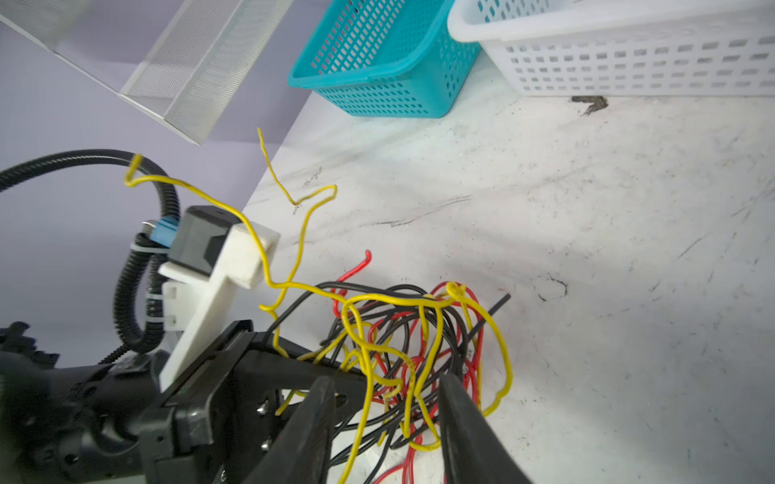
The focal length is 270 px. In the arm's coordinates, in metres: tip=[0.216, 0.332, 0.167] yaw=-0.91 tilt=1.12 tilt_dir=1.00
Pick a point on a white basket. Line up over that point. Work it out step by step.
White basket: pixel (582, 47)
Where the gripper would land: (492, 398)
Error right in the picture ≈ 0.122 m
Error up in the picture ≈ 0.195 m
Picture right, in the arm's axes = (cos(yaw), sin(yaw)) = (cos(-0.91), sin(-0.91)) = (0.614, -0.790)
Picture up, in the arm's axes = (-sin(yaw), cos(yaw)) = (0.790, 0.614)
Move = error right × picture right + error up × picture up = 0.122 × (0.614, -0.790) + 0.195 × (0.790, 0.614) = (0.229, 0.023) m
New position = tip + move = (0.216, 0.332) + (0.229, 0.023) = (0.445, 0.355) m
Distance to move = √(0.229² + 0.023²) = 0.230 m
Lined up to begin with (within 0.02 m)? 0.230 ≥ 0.02, so no
